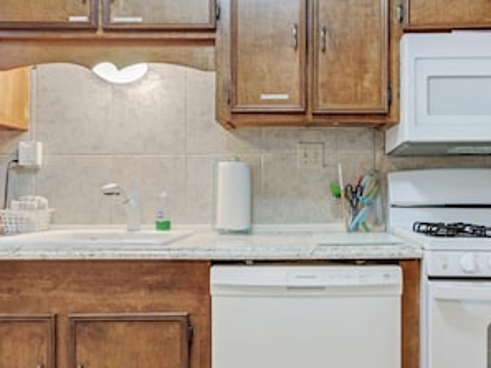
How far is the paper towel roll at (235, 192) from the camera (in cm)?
242.8
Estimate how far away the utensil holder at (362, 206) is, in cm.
249.6
